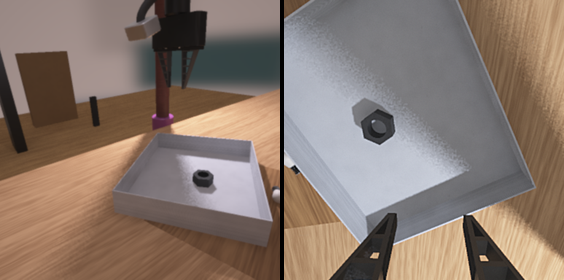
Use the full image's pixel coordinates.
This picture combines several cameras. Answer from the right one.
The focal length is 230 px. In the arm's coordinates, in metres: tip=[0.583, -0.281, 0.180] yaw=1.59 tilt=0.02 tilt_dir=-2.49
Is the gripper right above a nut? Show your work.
Nut: at (373, 133)
Where the gripper would land: (433, 118)
Offset right in the picture ≈ -0.080 m
Offset up in the picture ≈ -0.019 m
Picture right, in the arm's axes = (cos(yaw), sin(yaw)) = (cos(1.59), sin(1.59)) = (-0.019, 1.000)
Picture up, in the arm's axes = (-sin(yaw), cos(yaw)) = (-1.000, -0.019)
Move = offset right * picture right + offset up * picture up = -0.080 * (-0.019, 1.000) + (-0.019) * (-1.000, -0.019) = (0.021, -0.080) m
New position = tip + move = (0.583, -0.281) + (0.021, -0.080) = (0.604, -0.361) m
Distance to move = sqrt(0.021^2 + (-0.080)^2) = 0.083 m
Lined up (within 0.02 m)? 0.083 >= 0.02, so no
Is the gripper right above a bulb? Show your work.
Bulb: at (287, 162)
Where the gripper would land: (433, 118)
Offset right in the picture ≈ -0.203 m
Offset up in the picture ≈ -0.062 m
Picture right, in the arm's axes = (cos(yaw), sin(yaw)) = (cos(1.59), sin(1.59)) = (-0.019, 1.000)
Picture up, in the arm's axes = (-sin(yaw), cos(yaw)) = (-1.000, -0.019)
Move = offset right * picture right + offset up * picture up = -0.203 * (-0.019, 1.000) + (-0.062) * (-1.000, -0.019) = (0.066, -0.202) m
New position = tip + move = (0.583, -0.281) + (0.066, -0.202) = (0.649, -0.483) m
Distance to move = sqrt(0.066^2 + (-0.202)^2) = 0.213 m
Lined up (within 0.02 m)? 0.213 >= 0.02, so no
